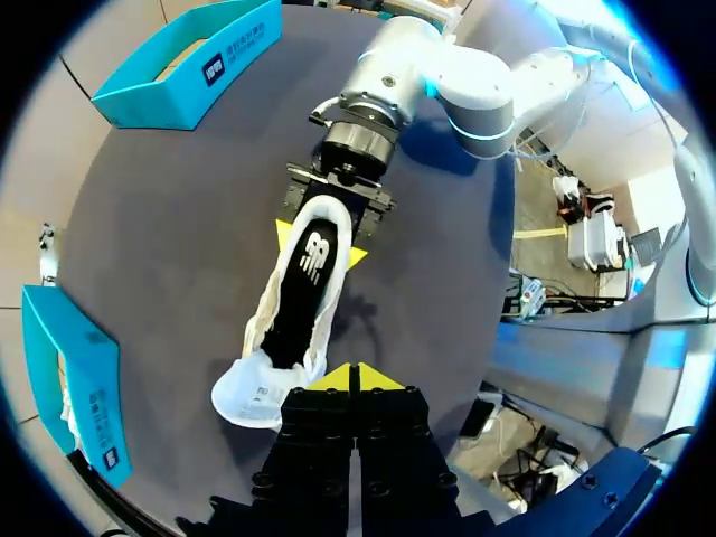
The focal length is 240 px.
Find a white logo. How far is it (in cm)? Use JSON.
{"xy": [317, 248], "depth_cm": 28.5}
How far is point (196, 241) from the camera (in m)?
0.290
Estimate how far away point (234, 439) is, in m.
0.271
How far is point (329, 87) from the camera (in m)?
0.351
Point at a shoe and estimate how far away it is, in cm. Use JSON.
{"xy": [292, 288], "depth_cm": 27.8}
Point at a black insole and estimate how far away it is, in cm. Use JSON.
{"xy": [309, 269], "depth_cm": 28.3}
